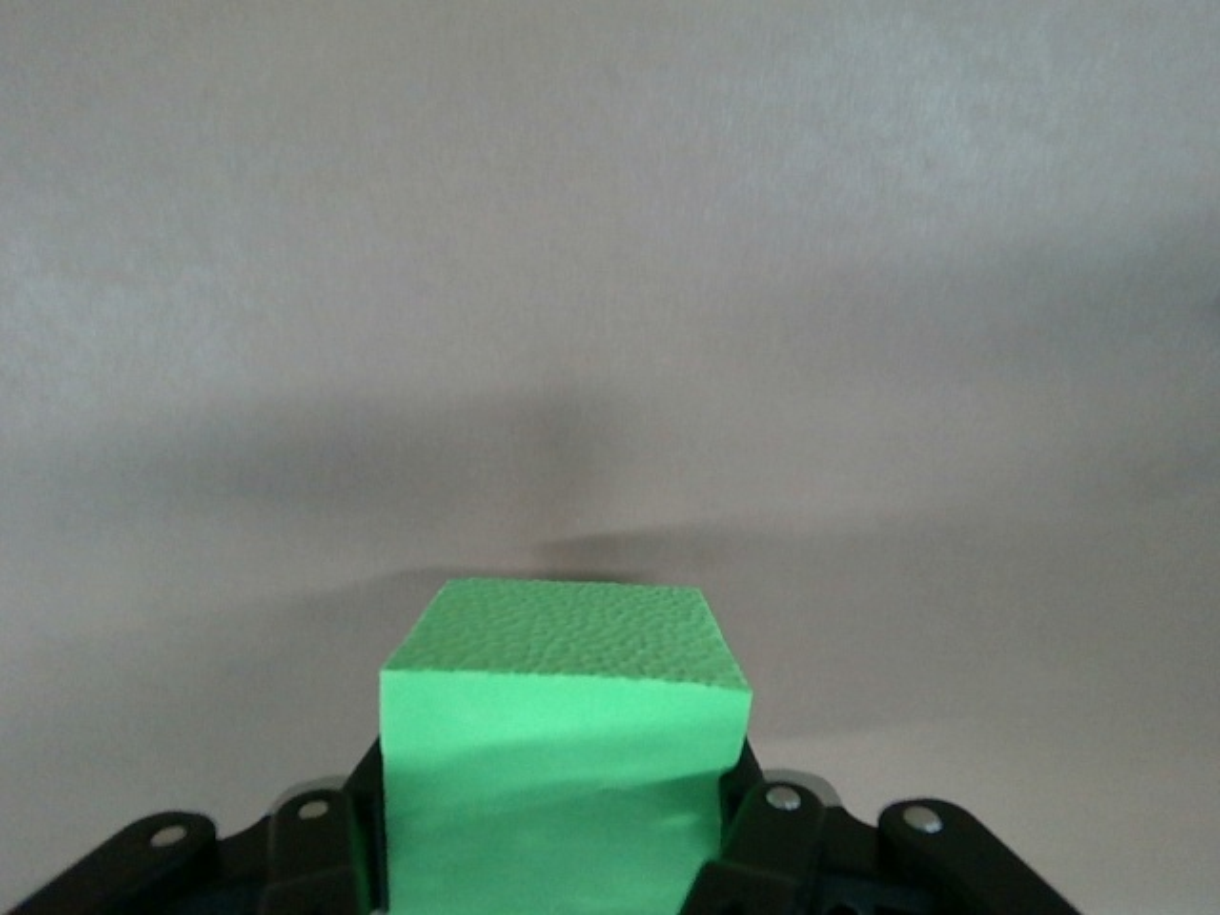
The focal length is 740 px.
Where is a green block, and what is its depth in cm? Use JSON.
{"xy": [565, 715], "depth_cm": 11.8}
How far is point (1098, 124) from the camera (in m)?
0.18
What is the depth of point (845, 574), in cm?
20.8
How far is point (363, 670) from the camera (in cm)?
21.2
